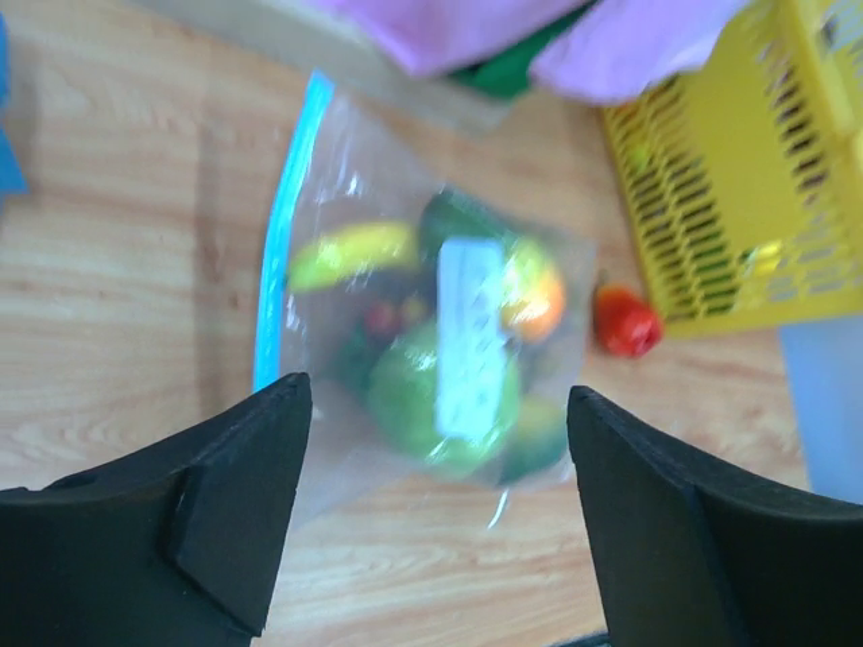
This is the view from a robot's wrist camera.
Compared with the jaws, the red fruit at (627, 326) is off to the right.
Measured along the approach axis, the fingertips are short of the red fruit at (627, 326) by 25 centimeters.
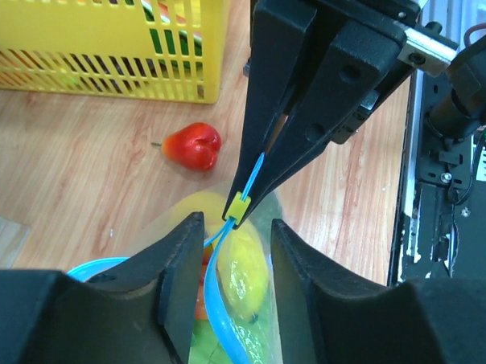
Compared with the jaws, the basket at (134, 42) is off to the left.
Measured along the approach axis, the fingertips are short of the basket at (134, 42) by 25 centimeters.
